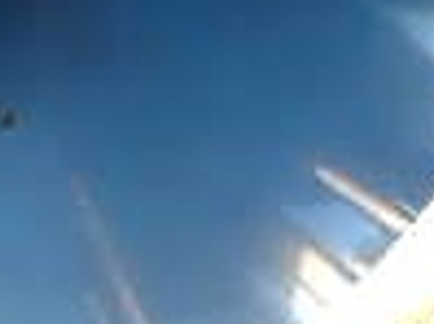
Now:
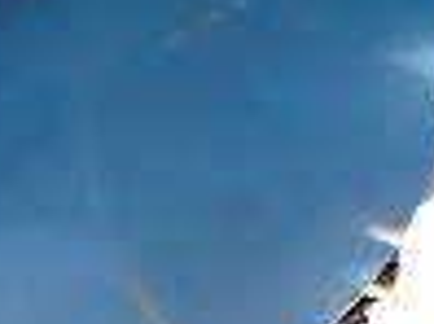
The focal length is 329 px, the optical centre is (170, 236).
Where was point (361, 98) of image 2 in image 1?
[391, 33]
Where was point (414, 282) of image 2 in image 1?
hidden
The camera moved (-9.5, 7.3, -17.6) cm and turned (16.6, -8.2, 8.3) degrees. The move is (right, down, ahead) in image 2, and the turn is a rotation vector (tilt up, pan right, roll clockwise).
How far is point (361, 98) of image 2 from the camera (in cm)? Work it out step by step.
Same point in image 1: (391, 33)
Lens distortion: too large to triangulate
Estimated depth ≈ 31.0 cm
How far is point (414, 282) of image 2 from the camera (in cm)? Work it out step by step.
Same point in image 1: hidden, so can't triangulate
Estimated depth ≈ 200.4 cm
